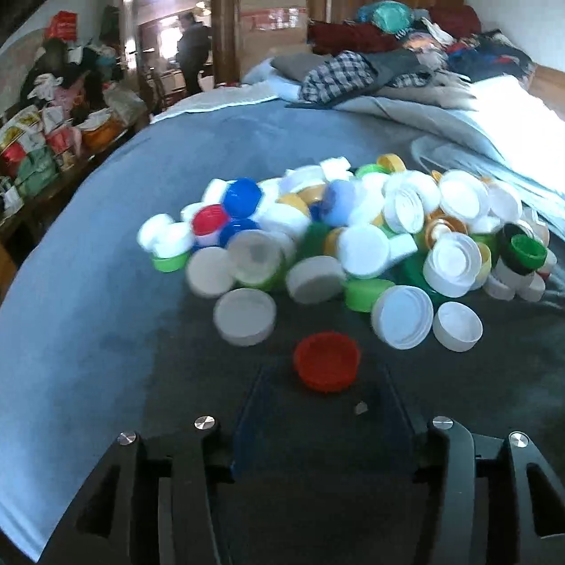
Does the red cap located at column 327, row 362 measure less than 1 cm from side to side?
No.
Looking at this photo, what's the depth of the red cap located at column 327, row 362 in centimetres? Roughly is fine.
Around 13 cm.
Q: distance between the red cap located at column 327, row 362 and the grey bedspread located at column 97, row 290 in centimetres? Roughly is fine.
Estimated: 18 cm.
